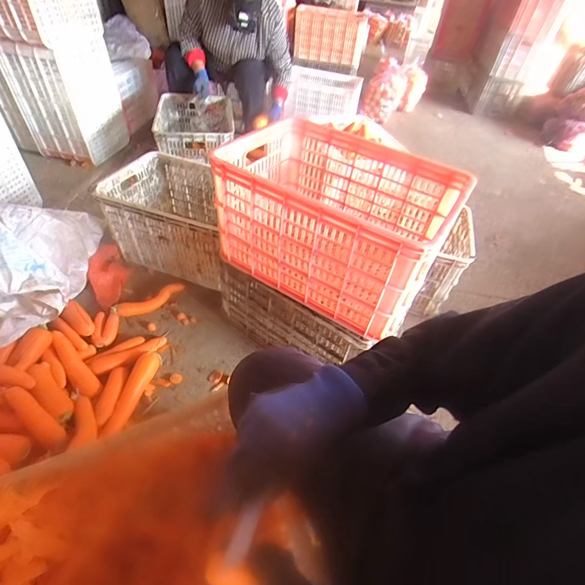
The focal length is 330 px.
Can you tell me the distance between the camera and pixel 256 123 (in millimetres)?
2059

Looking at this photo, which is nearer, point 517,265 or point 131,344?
point 131,344

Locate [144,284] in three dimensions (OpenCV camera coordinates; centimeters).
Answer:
(-55.2, -2.9, 124.0)

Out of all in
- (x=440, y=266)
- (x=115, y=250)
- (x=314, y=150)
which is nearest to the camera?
(x=314, y=150)

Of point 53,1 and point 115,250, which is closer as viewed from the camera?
point 115,250

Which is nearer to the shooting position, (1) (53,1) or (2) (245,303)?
(2) (245,303)

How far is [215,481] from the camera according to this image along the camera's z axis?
66.6cm

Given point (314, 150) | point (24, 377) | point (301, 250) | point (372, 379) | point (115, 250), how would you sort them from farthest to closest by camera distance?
point (115, 250)
point (314, 150)
point (24, 377)
point (301, 250)
point (372, 379)

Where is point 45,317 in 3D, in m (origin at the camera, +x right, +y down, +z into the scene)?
(-0.666, 0.068, 0.895)

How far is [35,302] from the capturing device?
0.874 metres

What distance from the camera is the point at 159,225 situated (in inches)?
44.67

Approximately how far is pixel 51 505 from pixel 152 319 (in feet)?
2.230

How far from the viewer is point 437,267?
1.121 m

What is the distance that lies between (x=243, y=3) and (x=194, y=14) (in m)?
0.455

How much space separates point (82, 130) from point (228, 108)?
85.5 centimetres

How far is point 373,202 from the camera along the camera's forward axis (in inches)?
38.72

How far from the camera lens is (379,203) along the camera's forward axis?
981 mm

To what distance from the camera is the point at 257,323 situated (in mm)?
1036

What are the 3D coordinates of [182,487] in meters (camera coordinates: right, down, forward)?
(-0.209, 0.370, 0.630)

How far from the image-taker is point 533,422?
0.832 ft

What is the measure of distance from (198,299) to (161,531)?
76.6cm

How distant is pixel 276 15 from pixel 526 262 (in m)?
2.092

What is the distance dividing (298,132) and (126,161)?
171.2cm
